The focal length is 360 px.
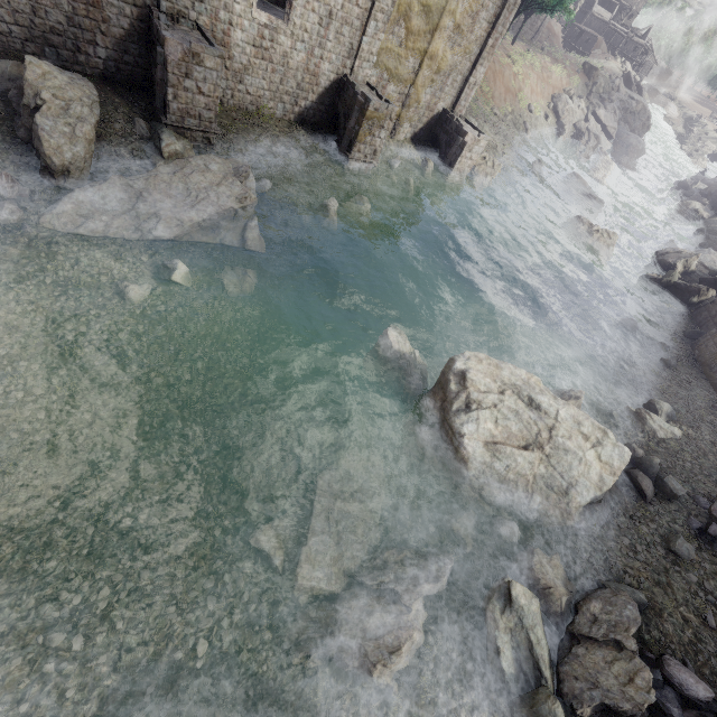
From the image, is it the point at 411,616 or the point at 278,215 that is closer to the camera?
the point at 411,616

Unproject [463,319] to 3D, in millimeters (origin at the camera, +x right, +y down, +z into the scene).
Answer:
(5515, -2035, 18875)

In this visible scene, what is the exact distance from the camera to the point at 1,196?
11367 millimetres

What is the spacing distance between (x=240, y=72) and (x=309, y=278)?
11409mm

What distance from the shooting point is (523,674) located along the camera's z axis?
27.3 ft

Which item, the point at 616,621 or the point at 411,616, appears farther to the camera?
the point at 616,621

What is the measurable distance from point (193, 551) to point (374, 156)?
878 inches

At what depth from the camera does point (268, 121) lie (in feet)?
65.4

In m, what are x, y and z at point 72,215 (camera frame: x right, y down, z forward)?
(-9.71, -4.84, 12.16)

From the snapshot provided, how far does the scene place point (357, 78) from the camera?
21.0 m

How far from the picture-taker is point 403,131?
25516mm

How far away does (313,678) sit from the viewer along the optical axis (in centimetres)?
779

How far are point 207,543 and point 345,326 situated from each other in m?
9.34

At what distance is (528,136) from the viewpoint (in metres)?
41.7

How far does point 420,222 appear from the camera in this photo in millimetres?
22734

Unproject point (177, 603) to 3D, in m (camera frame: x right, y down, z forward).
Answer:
(-4.03, 5.45, 7.98)

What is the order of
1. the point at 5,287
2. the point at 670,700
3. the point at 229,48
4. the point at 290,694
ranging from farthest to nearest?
1. the point at 229,48
2. the point at 5,287
3. the point at 670,700
4. the point at 290,694

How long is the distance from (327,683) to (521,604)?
4.92m

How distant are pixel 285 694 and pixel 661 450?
1597cm

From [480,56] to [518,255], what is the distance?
13.5 meters

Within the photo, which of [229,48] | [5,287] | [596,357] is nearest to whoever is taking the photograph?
[5,287]

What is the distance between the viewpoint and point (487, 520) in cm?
1154

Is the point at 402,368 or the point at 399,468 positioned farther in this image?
the point at 402,368
